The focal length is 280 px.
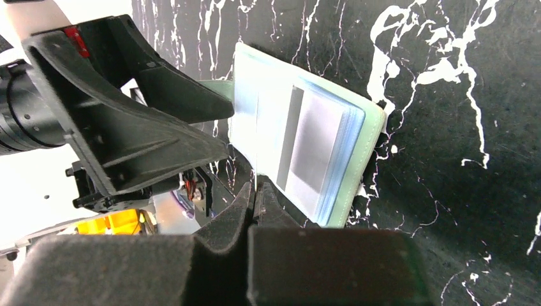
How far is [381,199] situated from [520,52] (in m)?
0.096

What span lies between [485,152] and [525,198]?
0.023 m

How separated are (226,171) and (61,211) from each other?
0.239 metres

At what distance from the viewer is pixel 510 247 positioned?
0.120m

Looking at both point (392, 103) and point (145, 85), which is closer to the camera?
point (392, 103)

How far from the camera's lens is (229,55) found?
27.7 centimetres

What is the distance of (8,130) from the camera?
0.188 m

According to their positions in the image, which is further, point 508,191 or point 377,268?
point 508,191

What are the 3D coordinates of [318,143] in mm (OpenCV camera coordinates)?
(32, -8, 184)

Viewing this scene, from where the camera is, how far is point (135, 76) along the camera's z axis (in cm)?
23.4

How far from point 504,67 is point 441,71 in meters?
0.024

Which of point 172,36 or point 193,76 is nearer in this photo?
point 193,76

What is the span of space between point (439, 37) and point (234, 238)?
0.417 ft

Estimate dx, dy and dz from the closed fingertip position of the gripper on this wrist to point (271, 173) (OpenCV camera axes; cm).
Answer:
(0.8, -0.2, 9.1)

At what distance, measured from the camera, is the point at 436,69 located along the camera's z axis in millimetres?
129

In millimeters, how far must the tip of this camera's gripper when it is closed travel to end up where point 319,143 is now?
58

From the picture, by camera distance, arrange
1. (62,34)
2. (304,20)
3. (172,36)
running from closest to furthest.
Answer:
1. (62,34)
2. (304,20)
3. (172,36)

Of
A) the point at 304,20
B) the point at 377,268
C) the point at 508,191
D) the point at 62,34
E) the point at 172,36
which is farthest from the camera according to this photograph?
the point at 172,36

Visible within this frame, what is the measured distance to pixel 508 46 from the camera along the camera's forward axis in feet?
0.352

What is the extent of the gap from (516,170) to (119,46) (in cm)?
26.6

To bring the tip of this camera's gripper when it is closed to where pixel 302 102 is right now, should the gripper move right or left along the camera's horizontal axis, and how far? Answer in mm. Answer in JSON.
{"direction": "right", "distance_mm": 29}

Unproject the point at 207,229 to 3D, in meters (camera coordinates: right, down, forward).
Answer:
(-0.019, 0.022, 0.082)

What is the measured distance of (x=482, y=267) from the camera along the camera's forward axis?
131mm

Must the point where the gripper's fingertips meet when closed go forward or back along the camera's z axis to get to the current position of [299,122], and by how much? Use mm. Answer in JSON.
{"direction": "forward", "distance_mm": 46}

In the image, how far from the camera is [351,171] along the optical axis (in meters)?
0.170

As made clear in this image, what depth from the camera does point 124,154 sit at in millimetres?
176

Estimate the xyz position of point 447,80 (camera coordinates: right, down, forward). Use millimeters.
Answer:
(82, -35, 127)
